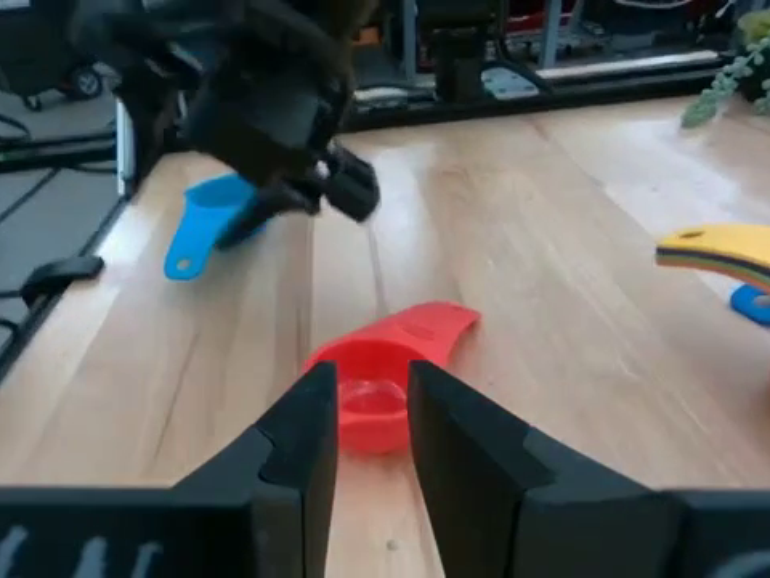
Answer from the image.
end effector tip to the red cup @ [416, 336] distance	14.9 cm
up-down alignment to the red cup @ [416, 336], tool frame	down: 5.3 cm
